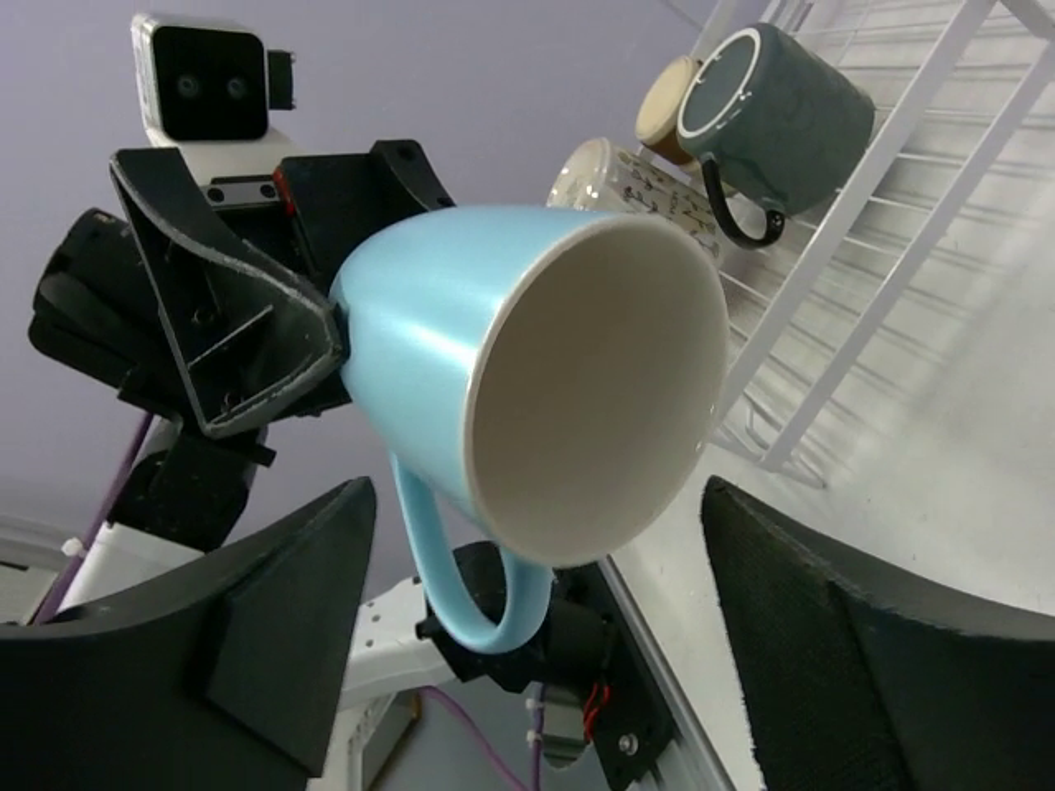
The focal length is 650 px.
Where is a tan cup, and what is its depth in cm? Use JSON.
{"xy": [666, 99], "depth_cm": 46.6}
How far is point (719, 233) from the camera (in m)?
0.478
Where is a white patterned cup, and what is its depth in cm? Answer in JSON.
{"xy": [627, 178], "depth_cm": 44.2}
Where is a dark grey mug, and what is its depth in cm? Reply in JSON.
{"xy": [775, 112], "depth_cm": 37.6}
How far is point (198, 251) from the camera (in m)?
0.188
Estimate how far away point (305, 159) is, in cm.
24.5
